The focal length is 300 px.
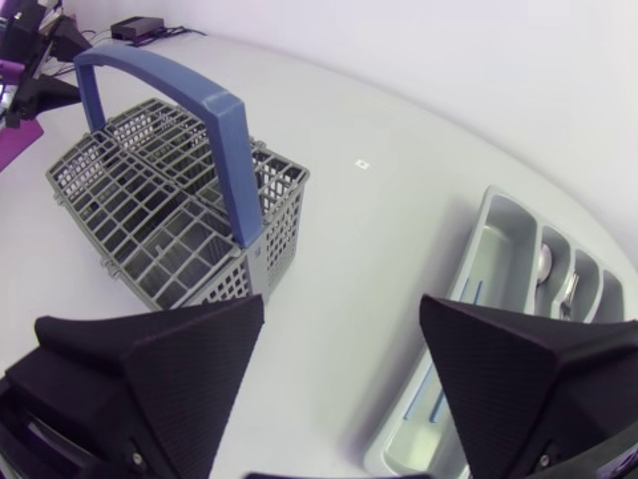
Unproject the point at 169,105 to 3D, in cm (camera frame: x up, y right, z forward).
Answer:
(13.4, -15.7, 26.3)

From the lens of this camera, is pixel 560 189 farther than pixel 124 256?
Yes

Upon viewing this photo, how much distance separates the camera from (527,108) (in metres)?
0.442

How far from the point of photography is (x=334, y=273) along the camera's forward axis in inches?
12.36

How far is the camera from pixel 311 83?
56.5 centimetres

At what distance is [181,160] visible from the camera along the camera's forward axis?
21.6 cm

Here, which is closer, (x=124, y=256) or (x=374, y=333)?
(x=124, y=256)

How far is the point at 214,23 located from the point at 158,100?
669mm

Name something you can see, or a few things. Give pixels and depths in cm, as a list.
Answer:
- basket (178, 206): 19.0 cm

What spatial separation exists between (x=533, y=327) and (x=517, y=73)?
22.79 inches

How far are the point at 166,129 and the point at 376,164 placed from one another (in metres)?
0.294

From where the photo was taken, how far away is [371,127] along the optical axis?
48.8 centimetres

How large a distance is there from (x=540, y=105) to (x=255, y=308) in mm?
612

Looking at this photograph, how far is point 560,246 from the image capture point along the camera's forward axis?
31.5 cm

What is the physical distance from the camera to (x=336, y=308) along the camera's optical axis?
291 millimetres

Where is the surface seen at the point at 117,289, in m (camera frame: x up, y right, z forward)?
(-0.055, -0.215, 0.267)

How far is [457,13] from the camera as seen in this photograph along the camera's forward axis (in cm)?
39.7

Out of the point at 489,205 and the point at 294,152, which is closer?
the point at 489,205
